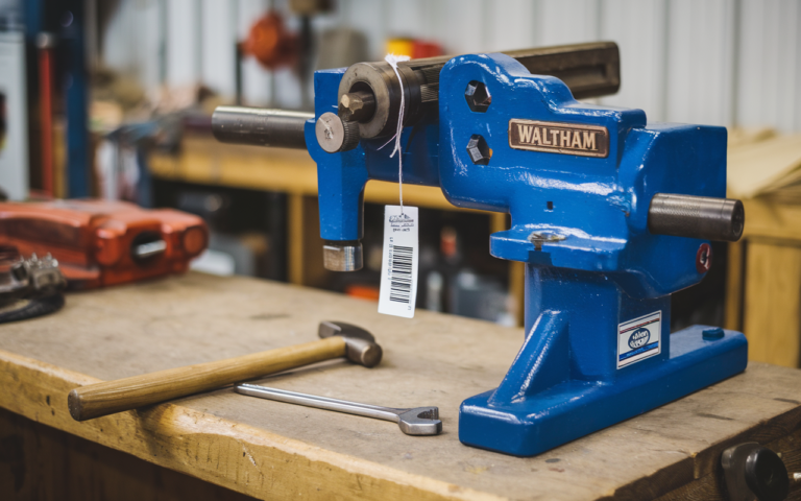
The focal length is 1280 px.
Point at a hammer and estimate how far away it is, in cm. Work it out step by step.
Location: (223, 372)
Endpoints: (70, 406), (373, 340)
Apparent size = √((373 − 70)² + (406 − 340)²) = 310 px
Actual size ≈ 28.6 cm
Distance = focal length × actual size ÷ apparent size = 1280 × 28.6 ÷ 310 = 118.1 cm
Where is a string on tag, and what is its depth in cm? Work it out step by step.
Location: (399, 127)
Endpoints: (393, 54), (402, 213)
Apparent size = √((402 − 393)² + (213 − 54)²) = 159 px
Actual size ≈ 14.1 cm
Distance = focal length × actual size ÷ apparent size = 1280 × 14.1 ÷ 159 = 113.5 cm
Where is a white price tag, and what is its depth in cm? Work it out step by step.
Location: (399, 262)
Endpoints: (397, 315), (399, 206)
Apparent size = √((399 − 397)² + (315 − 206)²) = 109 px
Actual size ≈ 10.1 cm
Distance = focal length × actual size ÷ apparent size = 1280 × 10.1 ÷ 109 = 118.6 cm
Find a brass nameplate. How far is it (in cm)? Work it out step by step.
Location: (559, 138)
Endpoints: (509, 133), (608, 143)
Apparent size = √((608 − 509)² + (143 − 133)²) = 100 px
Actual size ≈ 8.4 cm
Distance = focal length × actual size ÷ apparent size = 1280 × 8.4 ÷ 100 = 107.5 cm
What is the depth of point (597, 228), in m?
1.064
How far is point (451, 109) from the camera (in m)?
1.139
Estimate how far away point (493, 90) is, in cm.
111.4
